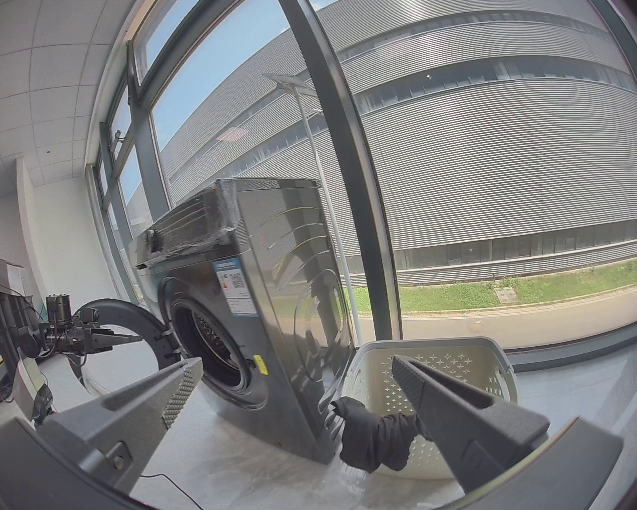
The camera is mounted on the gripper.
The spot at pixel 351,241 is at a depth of 725mm.
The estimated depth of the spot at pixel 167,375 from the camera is 65mm.
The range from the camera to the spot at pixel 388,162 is 636mm.
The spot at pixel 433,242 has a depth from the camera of 649mm.
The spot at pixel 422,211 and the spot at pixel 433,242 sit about 108mm from each other.
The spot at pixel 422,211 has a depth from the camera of 636mm.
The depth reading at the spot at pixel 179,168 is 1168mm.
